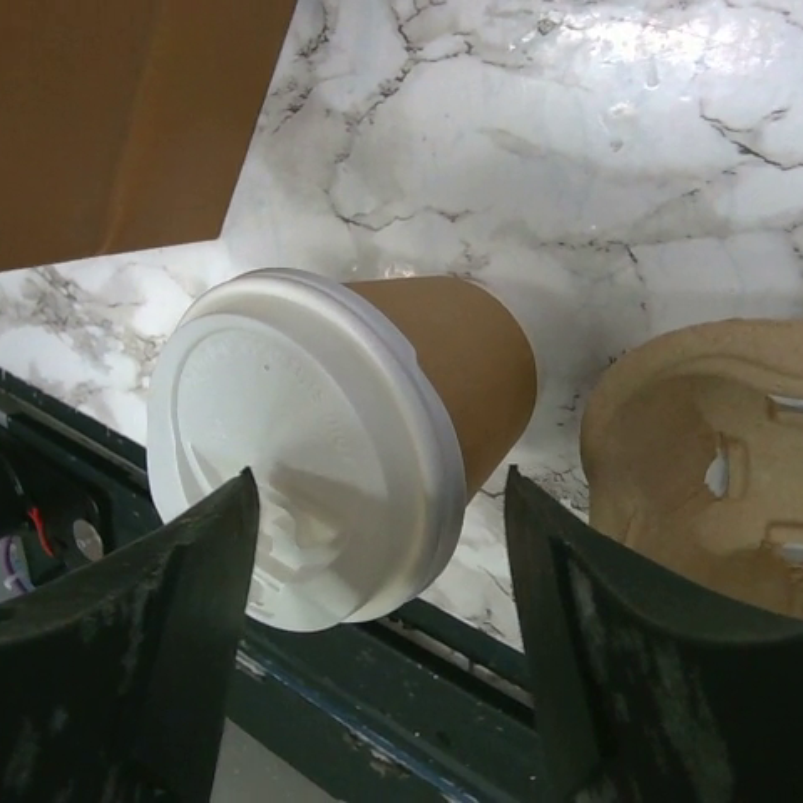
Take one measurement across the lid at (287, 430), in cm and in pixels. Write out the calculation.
Actual span ≈ 8.3 cm
Edges: (186, 316), (424, 586)
Apparent span = √((424 - 186)² + (586 - 316)²) = 360 px
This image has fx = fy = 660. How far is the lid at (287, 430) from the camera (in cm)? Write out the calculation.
Depth = focal length × actual span / apparent span = 660 × 8.3 / 360 = 15.2 cm
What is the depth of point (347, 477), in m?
0.138
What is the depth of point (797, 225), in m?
0.165
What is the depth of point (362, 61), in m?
0.217
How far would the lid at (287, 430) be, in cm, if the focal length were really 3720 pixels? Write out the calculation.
Depth = focal length × actual span / apparent span = 3720 × 8.3 / 360 = 85.8 cm
